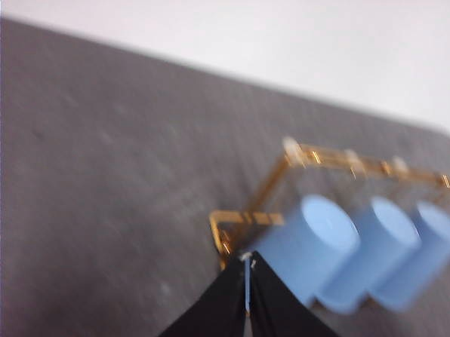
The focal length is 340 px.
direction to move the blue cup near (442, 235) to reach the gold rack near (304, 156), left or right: left
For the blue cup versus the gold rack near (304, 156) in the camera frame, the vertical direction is down.
